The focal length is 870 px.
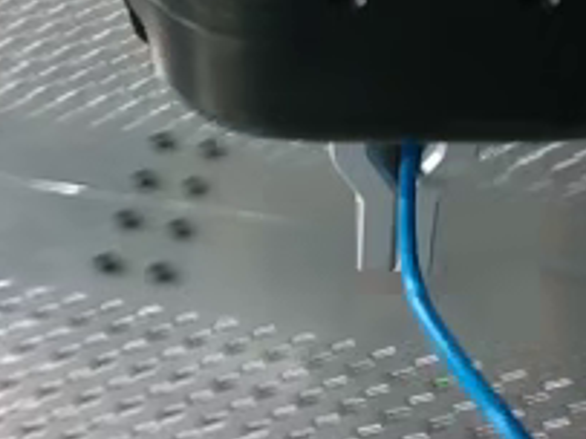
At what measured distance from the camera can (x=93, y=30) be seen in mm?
588

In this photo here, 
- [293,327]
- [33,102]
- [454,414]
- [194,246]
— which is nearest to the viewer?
[454,414]

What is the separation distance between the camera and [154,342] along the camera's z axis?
0.43 metres

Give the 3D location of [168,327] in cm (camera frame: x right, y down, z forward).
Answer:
(-6.1, 5.3, 43.7)

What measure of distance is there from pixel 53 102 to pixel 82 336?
0.17 m

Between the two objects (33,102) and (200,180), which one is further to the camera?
(33,102)

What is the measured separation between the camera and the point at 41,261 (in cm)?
46.9

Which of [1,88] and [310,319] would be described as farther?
[1,88]

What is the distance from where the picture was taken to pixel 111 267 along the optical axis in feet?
1.52

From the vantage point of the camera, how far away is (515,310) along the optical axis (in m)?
0.43

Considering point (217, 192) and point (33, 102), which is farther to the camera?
point (33, 102)

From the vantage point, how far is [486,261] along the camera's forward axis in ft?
1.47

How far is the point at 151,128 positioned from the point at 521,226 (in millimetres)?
223

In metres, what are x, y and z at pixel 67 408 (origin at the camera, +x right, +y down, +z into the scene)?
(-0.104, 0.087, 0.413)

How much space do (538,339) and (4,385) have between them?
0.26 metres

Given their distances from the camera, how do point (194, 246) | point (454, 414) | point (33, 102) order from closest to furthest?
1. point (454, 414)
2. point (194, 246)
3. point (33, 102)

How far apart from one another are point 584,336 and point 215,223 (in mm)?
199

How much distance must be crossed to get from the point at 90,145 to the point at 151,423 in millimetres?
186

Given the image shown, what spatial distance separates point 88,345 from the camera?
0.43 meters

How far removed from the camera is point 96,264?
0.46 meters

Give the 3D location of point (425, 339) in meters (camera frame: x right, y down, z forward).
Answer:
(0.064, 0.058, 0.420)

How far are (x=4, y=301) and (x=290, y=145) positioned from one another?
0.18 metres

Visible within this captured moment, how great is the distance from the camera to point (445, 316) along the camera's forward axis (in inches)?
16.87
